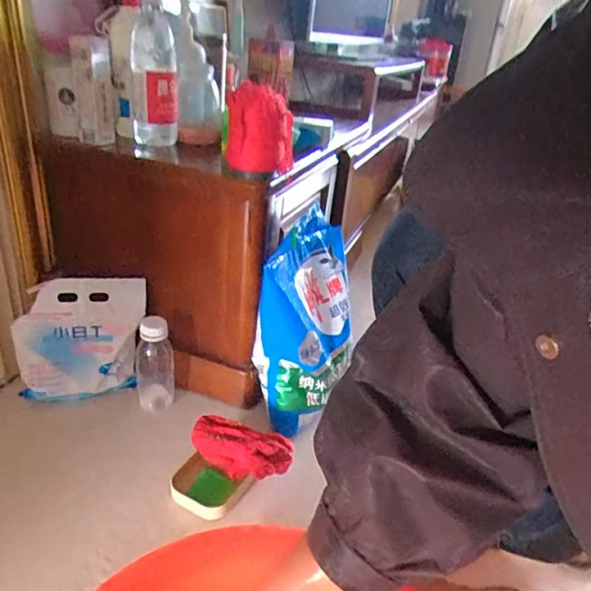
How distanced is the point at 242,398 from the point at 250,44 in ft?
2.672

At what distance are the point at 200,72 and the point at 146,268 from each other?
33.7 cm

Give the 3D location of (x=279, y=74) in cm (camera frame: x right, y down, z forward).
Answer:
(-3.9, -54.5, 122.3)

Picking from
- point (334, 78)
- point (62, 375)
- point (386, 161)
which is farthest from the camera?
point (334, 78)

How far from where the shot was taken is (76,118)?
2.621 feet

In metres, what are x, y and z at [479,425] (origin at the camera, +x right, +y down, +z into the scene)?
(0.123, 0.087, 0.332)

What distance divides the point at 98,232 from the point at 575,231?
1001mm

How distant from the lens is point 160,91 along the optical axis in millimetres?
710

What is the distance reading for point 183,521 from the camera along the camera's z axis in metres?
0.626

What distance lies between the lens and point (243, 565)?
0.471 meters

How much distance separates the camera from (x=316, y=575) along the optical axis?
0.390 metres

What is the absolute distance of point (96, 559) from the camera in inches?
22.48

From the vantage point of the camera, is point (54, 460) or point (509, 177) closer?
point (509, 177)

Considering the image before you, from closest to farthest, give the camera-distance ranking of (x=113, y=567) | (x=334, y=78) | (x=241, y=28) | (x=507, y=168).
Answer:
(x=507, y=168)
(x=113, y=567)
(x=241, y=28)
(x=334, y=78)

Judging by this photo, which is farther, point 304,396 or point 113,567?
point 304,396

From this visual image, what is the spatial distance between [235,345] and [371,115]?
0.890 metres

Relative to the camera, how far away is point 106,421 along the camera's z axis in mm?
777

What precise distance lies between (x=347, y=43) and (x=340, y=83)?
143 mm

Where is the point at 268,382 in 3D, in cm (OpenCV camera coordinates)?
(-4.1, 13.5, 76.7)

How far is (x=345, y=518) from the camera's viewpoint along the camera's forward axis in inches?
14.56

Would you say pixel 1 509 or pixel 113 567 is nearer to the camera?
pixel 113 567

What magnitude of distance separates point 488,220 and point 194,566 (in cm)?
40.7

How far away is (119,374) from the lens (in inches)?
32.16
